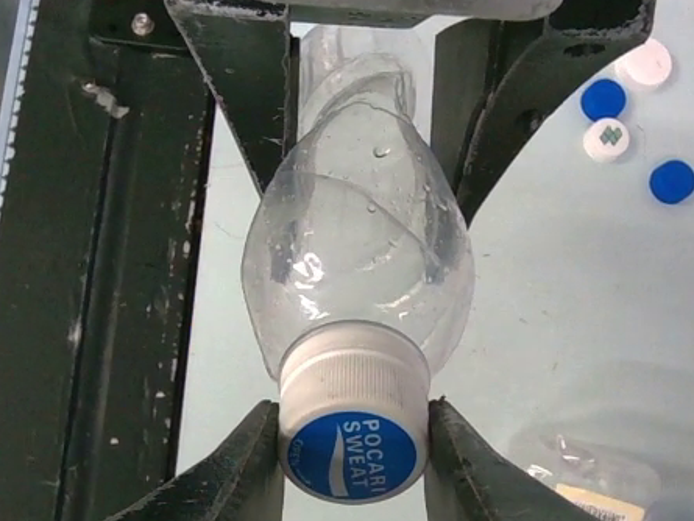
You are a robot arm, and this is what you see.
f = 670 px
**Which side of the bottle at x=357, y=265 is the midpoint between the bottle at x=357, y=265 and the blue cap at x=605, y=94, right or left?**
right

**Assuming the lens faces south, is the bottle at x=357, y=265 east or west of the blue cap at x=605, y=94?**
east

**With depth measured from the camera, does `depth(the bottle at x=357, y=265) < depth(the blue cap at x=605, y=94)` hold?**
yes

